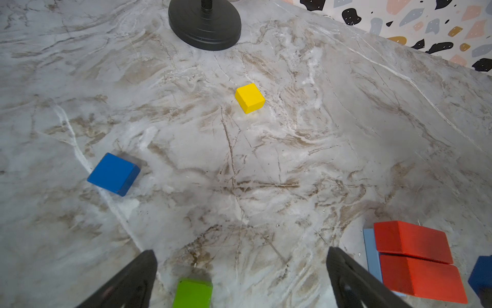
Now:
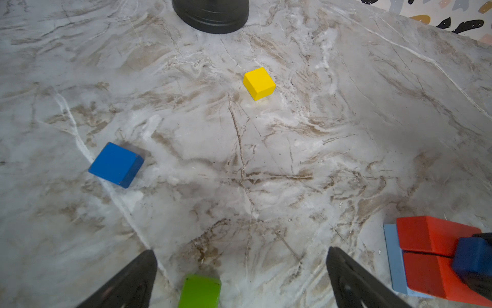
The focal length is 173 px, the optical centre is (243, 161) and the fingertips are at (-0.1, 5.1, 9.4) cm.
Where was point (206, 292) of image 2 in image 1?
[198, 294]
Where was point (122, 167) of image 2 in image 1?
[119, 176]
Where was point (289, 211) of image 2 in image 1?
[277, 217]
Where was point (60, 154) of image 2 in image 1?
[59, 163]
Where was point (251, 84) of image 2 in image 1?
[242, 99]
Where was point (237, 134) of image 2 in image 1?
[229, 145]
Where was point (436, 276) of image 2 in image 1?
[406, 276]
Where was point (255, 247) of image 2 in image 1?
[245, 251]
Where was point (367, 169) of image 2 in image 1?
[348, 177]
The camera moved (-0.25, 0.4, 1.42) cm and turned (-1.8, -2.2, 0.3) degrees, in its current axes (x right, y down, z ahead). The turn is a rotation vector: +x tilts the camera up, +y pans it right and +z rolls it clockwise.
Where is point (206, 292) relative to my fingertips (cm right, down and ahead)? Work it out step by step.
Same point in image 1: (198, 294)
Lens distortion: small
With the camera's turn undone = (198, 294) rotated by (1.8, 2.2, -0.3) degrees = (207, 285)
Disparity in y = 285 − 292 = -7 px, too small to triangulate
Estimated depth ≈ 13.5 cm
Right of the camera ≈ -2.9 cm
Down from the camera ≈ 9.5 cm
From the fingertips = (right, down, depth) − fingertips = (-2.9, 9.5, 13.5) − (-0.1, 5.1, 9.4) = (-2.8, 4.4, 4.1) cm
Between the fingers? no
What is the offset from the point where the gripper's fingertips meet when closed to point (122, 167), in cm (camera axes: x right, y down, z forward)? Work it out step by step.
Same point in image 1: (119, 176)
Lens distortion: small
With the camera's turn undone = (119, 176) rotated by (1.8, 2.2, -0.3) degrees = (129, 171)
Disparity in x = 129 − 122 = 7 px, too small to triangulate
Estimated depth ≈ 15.4 cm
Right of the camera = (x − centre x) × depth ÷ focal length = (122 − 243) × 15.4 ÷ 173 = -10.8 cm
Down from the camera = (y − centre y) × depth ÷ focal length = (167 − 161) × 15.4 ÷ 173 = 0.5 cm
From the fingertips = (right, down, depth) − fingertips = (-10.8, 0.5, 15.4) − (-0.1, 5.1, 9.4) = (-10.7, -4.6, 6.0) cm
Between the fingers? no
